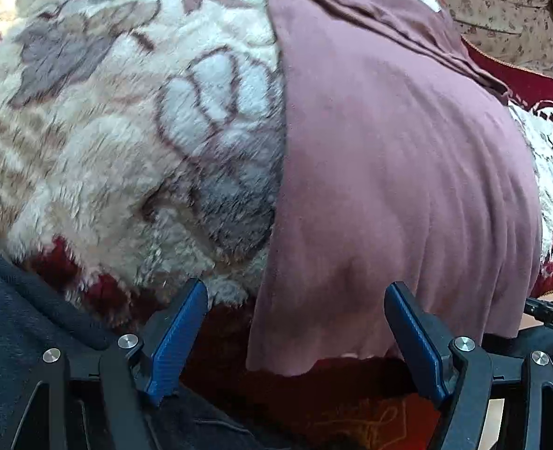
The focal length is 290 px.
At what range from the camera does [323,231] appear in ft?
0.493

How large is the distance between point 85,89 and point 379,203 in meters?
0.185

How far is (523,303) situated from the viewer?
20.6cm

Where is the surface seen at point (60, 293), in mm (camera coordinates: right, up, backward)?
(-116, -37, -120)

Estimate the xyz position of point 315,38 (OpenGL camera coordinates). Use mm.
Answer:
(26, 133, -175)

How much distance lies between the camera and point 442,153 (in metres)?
0.195

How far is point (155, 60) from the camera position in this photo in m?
0.141

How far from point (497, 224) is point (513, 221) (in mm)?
39

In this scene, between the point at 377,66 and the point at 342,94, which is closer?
the point at 342,94

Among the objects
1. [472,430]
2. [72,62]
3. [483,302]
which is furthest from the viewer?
[483,302]

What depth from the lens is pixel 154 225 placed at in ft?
0.444

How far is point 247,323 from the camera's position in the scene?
0.541ft

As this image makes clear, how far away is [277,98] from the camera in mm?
159

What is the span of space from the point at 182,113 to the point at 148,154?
0.094 feet

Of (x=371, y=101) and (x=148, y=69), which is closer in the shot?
(x=148, y=69)

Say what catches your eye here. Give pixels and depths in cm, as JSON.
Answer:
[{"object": "mauve garment", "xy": [397, 170], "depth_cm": 17.1}, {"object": "fluffy floral blanket", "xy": [111, 133], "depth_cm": 12.4}]

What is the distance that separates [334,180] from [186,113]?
8.7 centimetres

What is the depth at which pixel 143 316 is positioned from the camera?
14.5cm
